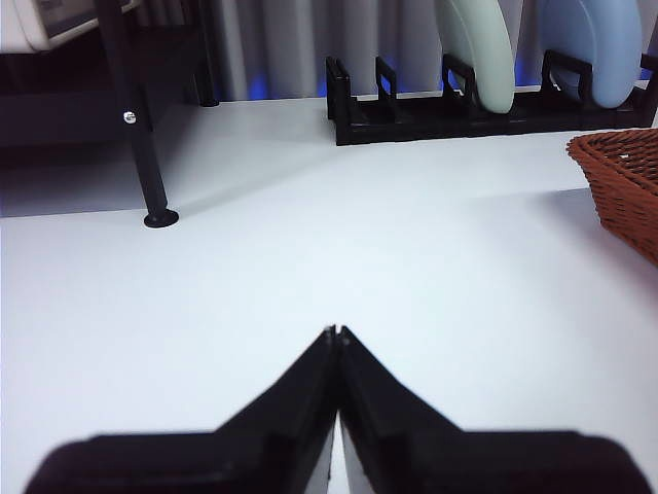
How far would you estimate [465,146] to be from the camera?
1.803 feet

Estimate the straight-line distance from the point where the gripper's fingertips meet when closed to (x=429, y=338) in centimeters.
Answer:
16.2

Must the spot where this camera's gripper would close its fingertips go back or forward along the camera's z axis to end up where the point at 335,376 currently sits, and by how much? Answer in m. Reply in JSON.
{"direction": "back", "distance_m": 0.023}

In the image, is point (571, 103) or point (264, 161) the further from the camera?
point (571, 103)

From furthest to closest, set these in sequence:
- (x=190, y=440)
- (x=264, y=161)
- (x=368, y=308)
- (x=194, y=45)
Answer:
(x=194, y=45)
(x=264, y=161)
(x=368, y=308)
(x=190, y=440)

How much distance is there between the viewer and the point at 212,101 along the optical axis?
718 mm

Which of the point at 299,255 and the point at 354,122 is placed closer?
the point at 299,255

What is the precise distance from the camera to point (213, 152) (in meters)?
0.545

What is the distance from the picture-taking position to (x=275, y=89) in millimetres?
760

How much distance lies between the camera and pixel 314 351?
11.2 centimetres

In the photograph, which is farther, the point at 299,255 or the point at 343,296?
the point at 299,255

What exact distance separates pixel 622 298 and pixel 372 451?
296 mm

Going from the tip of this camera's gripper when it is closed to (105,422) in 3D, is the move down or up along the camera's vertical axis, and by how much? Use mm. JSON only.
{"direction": "down", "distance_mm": 61}

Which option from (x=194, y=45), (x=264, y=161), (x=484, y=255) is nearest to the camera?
(x=484, y=255)

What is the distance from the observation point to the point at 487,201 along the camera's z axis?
16.97 inches

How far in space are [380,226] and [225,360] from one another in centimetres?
18.2

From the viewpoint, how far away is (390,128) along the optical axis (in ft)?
1.837

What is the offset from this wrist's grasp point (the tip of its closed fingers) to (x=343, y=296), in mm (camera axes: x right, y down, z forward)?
(5, 7, 184)

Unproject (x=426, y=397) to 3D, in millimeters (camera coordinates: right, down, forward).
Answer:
(47, 79, 246)

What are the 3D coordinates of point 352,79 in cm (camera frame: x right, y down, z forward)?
(2.5, -27.4, 76.4)

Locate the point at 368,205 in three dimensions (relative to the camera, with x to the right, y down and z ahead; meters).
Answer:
(0.029, -0.039, 0.429)

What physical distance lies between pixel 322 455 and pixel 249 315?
20.8cm

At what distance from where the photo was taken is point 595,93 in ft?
1.867

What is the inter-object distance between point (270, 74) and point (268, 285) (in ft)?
1.709

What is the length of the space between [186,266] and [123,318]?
63mm

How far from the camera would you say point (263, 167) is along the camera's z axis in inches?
19.99

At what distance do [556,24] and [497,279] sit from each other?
445mm
